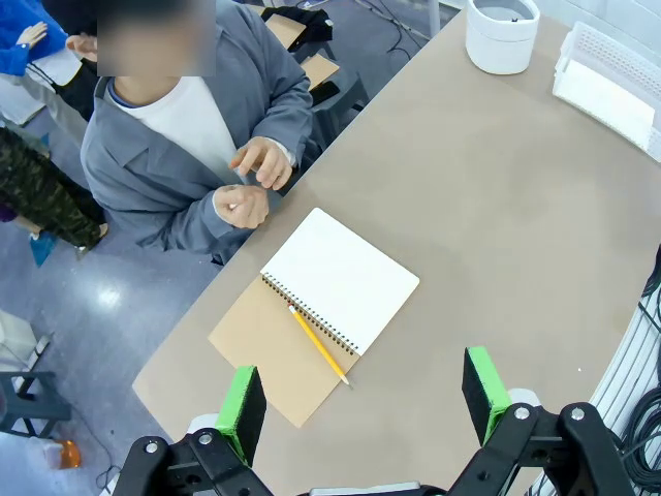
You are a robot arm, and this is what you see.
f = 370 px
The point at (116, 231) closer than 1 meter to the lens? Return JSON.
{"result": false}
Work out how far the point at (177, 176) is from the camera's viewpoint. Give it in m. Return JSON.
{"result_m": 0.551}
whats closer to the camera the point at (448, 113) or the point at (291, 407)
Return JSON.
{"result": "point at (291, 407)"}
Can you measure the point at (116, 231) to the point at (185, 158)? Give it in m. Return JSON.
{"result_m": 1.555}
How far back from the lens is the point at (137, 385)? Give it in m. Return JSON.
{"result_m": 0.577}
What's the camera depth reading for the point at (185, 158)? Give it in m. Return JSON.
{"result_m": 0.548}
